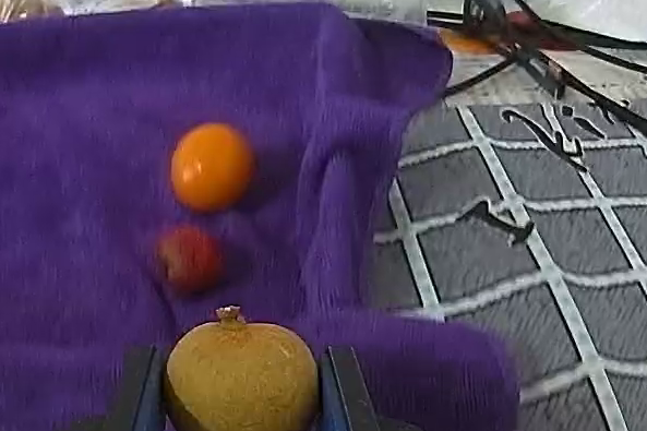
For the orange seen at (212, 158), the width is 3.1cm.
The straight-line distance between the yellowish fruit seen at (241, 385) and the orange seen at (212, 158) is 14.5cm.
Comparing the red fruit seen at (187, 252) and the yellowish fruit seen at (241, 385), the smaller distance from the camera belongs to the yellowish fruit.
